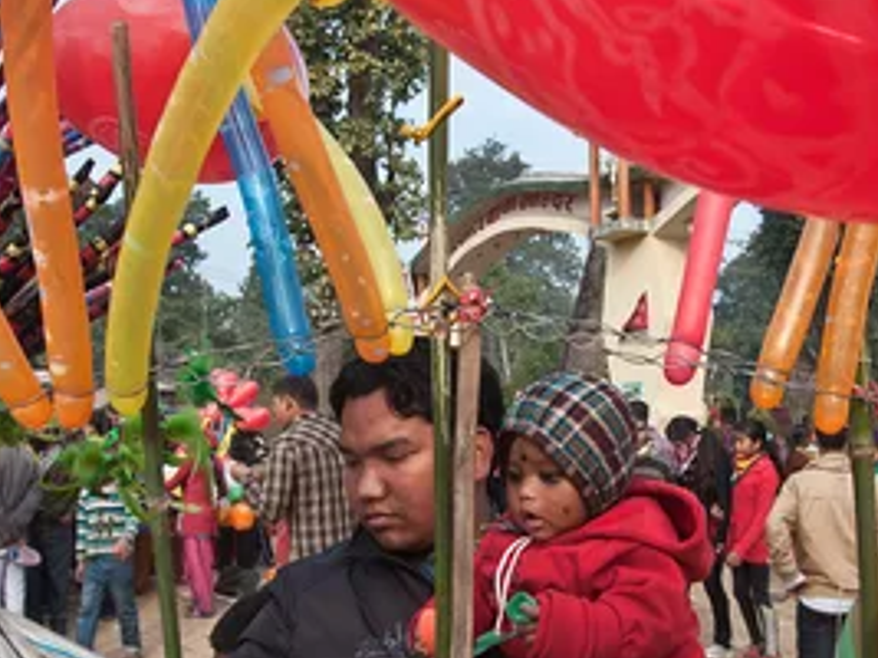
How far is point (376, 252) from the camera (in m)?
1.128
